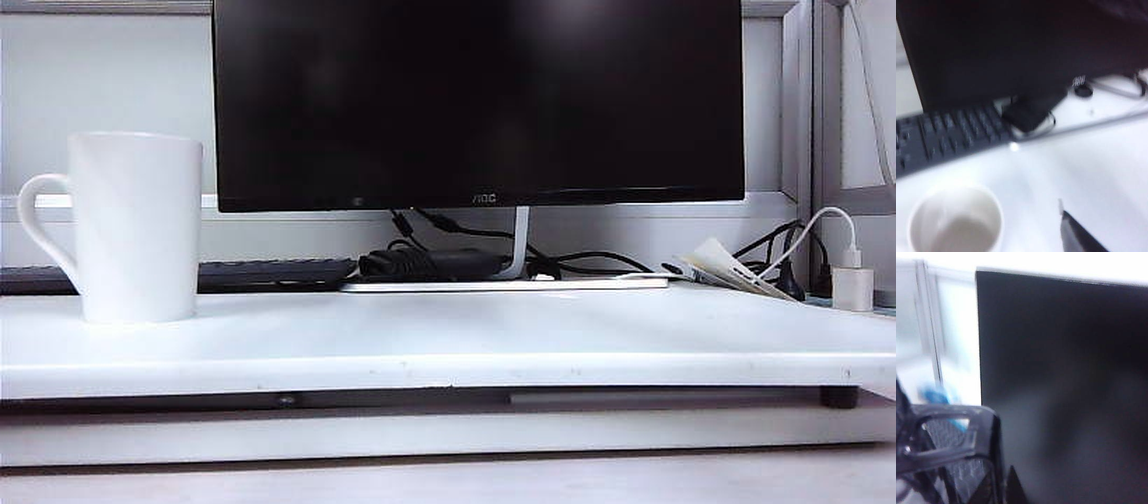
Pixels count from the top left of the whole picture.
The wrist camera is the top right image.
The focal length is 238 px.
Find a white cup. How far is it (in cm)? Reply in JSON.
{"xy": [955, 223], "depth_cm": 28.2}
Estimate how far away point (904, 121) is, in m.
0.442
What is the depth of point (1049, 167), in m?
0.397
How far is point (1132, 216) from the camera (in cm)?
33.6
